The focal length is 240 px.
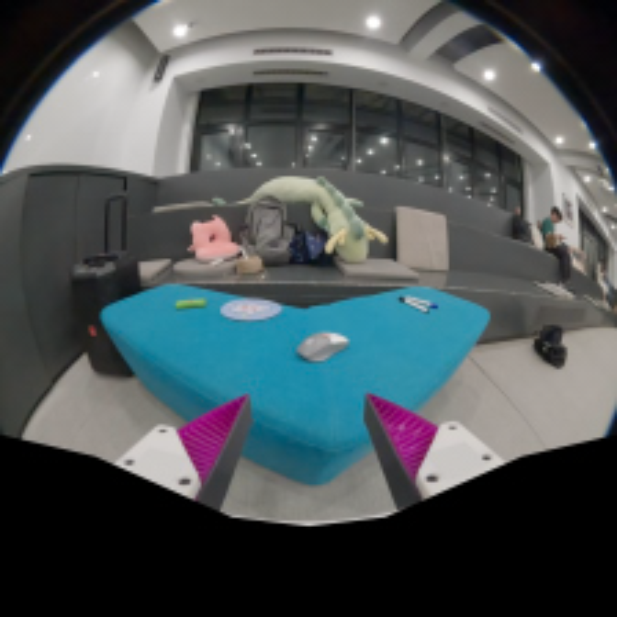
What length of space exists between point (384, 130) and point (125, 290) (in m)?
3.525

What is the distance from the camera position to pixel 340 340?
0.540 meters

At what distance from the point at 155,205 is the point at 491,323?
9.903 feet

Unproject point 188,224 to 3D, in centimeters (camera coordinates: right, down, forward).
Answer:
(-85.4, -59.1, 149.1)

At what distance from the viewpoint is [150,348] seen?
500 mm

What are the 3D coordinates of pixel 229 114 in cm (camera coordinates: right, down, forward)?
(-106.1, -260.2, 230.0)

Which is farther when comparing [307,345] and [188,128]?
[188,128]

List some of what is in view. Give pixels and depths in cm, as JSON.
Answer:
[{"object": "round pale disc", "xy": [252, 312], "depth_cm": 74.3}, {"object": "grey mouse", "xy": [323, 345], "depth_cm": 51.0}, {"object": "table", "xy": [166, 353], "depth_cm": 48.4}, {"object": "long sofa", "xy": [472, 252], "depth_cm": 175.8}]

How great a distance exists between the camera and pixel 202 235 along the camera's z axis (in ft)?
4.595

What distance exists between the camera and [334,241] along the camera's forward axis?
4.221 feet

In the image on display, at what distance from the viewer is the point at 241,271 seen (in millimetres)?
1279

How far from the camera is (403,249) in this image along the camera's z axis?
1.627 meters

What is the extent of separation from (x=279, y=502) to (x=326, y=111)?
12.284ft

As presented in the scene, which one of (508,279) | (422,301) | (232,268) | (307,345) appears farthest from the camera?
(508,279)

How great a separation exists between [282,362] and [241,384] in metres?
0.109

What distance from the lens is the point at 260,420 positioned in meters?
0.361

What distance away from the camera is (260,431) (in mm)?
382

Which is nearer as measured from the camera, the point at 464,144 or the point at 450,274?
the point at 450,274
